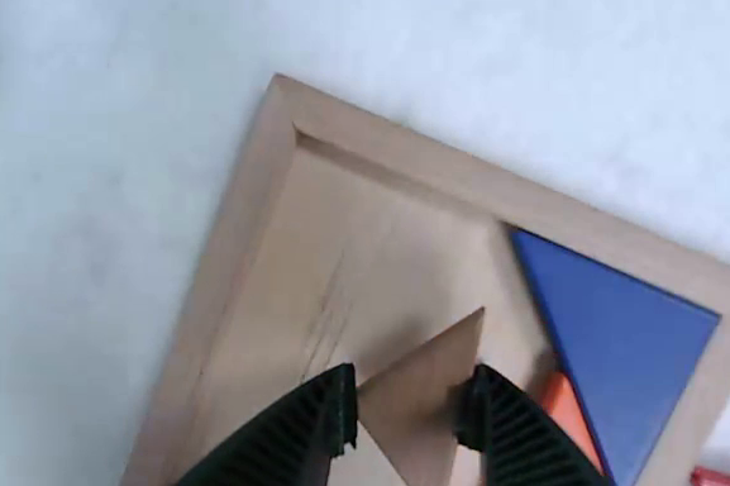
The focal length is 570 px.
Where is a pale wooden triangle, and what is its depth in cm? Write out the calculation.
Pixel: (429, 465)
Edge pixels: (358, 395), (454, 416)
Span in the image = √((454 − 358)² + (416 − 395)²) = 98 px
Physical span ≈ 2.2 cm
Distance = focal length × physical span ÷ span in the image = 570 × 2.2 ÷ 98 = 12.8 cm
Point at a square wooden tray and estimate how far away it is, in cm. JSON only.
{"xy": [225, 261], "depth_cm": 13.9}
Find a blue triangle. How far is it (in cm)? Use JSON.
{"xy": [611, 351], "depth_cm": 12.9}
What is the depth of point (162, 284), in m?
0.14
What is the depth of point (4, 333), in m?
0.15
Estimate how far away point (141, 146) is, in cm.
14.0
